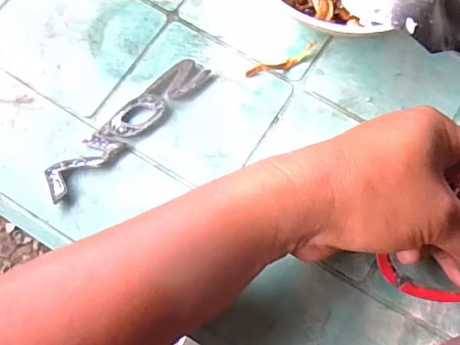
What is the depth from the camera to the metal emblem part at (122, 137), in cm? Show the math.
Opposite edges: (49, 192), (202, 67)
Real span across the view ≈ 13.5 cm
Apparent span = √((202 - 49)² + (192 - 67)²) = 198 px
Focal length ≈ 500 px
Depth = focal length × real span / apparent span = 500 × 13.5 / 198 = 34.1 cm
